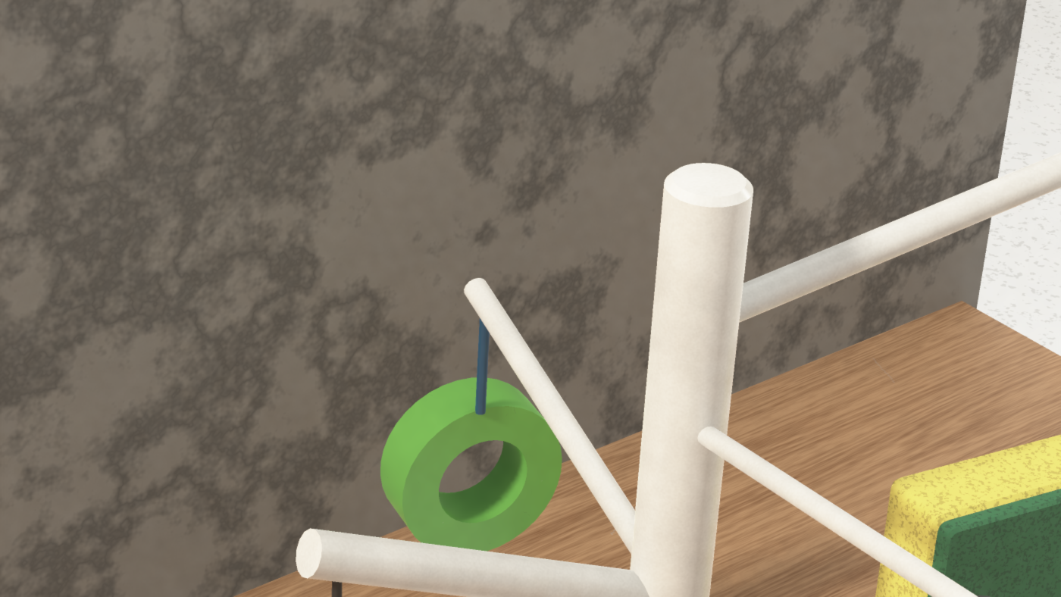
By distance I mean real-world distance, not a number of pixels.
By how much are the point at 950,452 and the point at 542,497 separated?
0.917ft

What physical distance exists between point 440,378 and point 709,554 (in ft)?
0.943

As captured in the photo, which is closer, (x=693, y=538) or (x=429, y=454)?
(x=693, y=538)

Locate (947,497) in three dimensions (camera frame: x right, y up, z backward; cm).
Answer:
(12.0, -5.7, -71.8)

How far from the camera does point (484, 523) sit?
0.831 meters

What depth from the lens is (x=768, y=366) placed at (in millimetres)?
1095

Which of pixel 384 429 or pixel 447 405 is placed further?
pixel 384 429

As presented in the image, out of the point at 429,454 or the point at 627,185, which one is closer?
the point at 429,454

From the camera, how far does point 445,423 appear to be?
80.5 centimetres

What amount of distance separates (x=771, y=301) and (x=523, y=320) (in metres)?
0.322

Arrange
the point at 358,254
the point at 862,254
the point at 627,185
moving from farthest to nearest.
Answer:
the point at 627,185 > the point at 358,254 > the point at 862,254

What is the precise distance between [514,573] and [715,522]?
0.060m

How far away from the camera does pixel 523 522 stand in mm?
838

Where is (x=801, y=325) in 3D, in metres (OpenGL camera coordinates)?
(0.119, -0.012, -1.098)

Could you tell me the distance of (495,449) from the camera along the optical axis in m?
1.002

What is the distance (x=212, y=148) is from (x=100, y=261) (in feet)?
0.177

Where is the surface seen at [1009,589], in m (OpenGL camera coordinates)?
(0.140, -0.085, -0.728)

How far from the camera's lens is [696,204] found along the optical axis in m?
0.633

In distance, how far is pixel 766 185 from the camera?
3.416 ft

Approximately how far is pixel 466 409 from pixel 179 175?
0.129m

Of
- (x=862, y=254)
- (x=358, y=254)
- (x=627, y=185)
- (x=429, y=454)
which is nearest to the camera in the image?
(x=862, y=254)

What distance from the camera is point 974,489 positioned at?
2.370ft

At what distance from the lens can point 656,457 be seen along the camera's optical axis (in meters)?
0.673
